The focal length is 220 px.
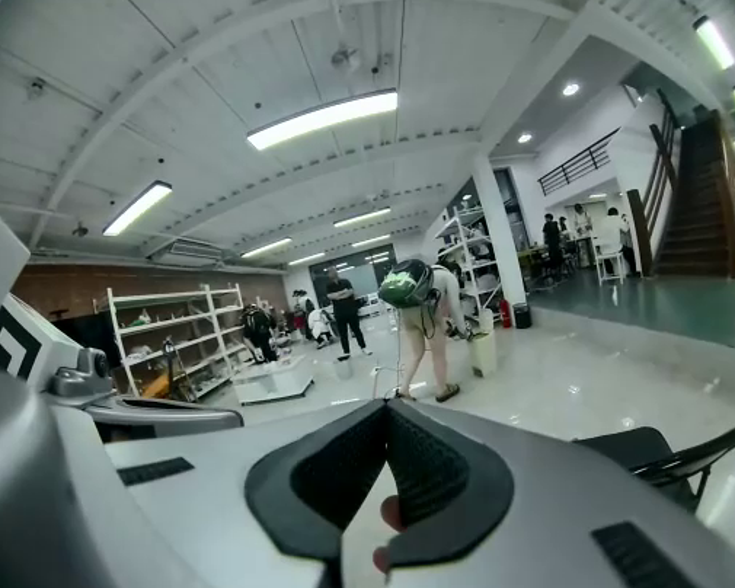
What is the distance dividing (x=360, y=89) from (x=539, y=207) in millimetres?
6470

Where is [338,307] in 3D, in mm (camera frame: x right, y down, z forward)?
(-463, 219, 3491)

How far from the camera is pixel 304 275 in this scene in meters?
4.85

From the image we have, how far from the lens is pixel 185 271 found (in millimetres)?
3920

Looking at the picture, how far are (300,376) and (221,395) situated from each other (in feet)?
5.99

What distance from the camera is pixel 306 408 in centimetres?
230.6

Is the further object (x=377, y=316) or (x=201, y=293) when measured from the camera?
(x=377, y=316)

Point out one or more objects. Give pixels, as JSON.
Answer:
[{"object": "folding chair", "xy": [639, 453]}]

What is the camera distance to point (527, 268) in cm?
470.7

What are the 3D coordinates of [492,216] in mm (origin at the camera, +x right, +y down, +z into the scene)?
(1837, -1160, 2861)

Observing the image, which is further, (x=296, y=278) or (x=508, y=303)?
(x=296, y=278)

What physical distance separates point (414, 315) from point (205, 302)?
459.4cm

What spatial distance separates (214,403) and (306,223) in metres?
3.74

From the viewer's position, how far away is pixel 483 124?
2.23 metres

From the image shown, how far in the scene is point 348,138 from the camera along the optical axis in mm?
2293

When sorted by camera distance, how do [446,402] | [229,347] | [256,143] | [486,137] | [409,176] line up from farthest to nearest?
[229,347]
[409,176]
[486,137]
[446,402]
[256,143]

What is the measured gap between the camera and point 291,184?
267.0cm

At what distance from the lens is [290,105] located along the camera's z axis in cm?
158.3
